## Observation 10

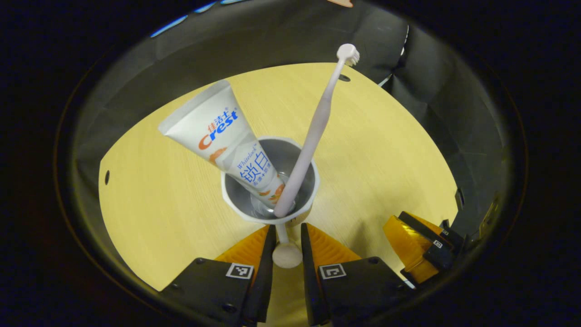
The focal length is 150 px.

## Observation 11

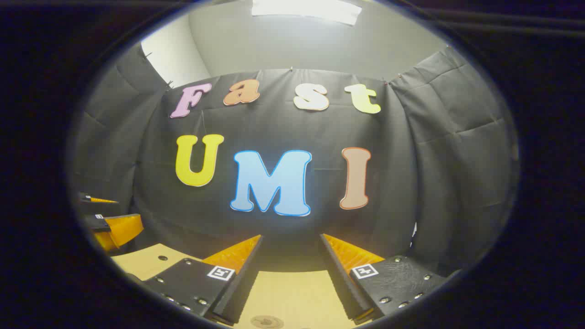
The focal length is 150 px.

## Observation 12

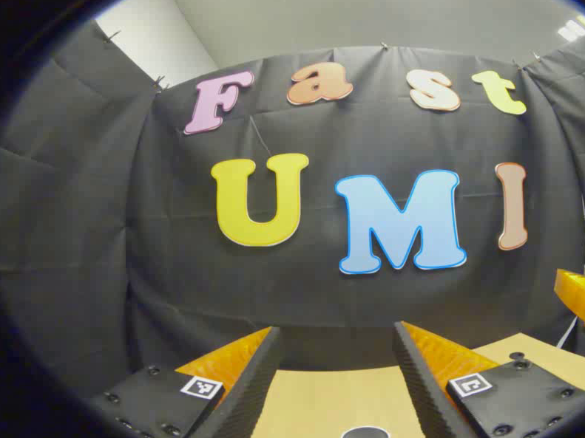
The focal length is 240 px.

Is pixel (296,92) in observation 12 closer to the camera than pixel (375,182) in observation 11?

Nope.

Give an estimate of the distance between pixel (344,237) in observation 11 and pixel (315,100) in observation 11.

79.6 cm.

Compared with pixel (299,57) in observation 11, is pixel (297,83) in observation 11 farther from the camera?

Nope.

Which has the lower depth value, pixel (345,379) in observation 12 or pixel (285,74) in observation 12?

Pixel (345,379) in observation 12.

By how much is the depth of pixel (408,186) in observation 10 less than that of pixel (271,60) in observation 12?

56.2 cm.

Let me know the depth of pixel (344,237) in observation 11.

57.3 cm.

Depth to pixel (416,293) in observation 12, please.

63.9 cm.

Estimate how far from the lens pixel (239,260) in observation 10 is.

7.2 cm.

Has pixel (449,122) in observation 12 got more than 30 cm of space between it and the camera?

Yep.

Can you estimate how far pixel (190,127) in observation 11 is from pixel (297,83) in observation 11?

72.2 cm.

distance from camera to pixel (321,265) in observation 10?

6.2 cm.

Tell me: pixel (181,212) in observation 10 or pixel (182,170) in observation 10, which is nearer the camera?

Pixel (181,212) in observation 10.

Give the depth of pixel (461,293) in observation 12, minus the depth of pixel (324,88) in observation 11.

-18.0 cm.

